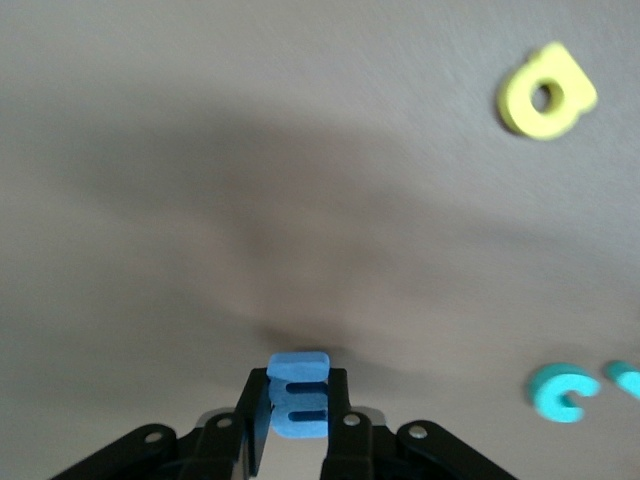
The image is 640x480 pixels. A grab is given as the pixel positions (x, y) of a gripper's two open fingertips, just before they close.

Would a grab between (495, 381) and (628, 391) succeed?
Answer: No

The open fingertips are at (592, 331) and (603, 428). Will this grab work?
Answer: No

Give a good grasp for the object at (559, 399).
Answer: [[553, 437], [568, 336]]

